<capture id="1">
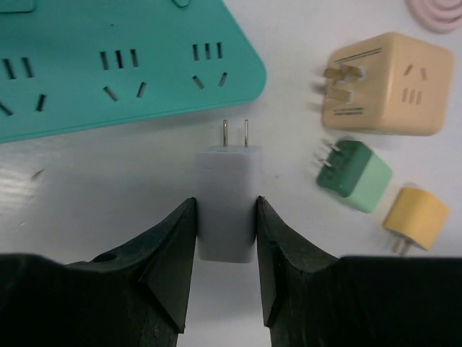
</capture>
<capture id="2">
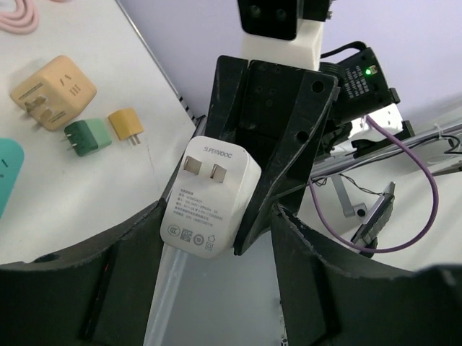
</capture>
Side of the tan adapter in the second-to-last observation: right.
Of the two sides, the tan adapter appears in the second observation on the left.
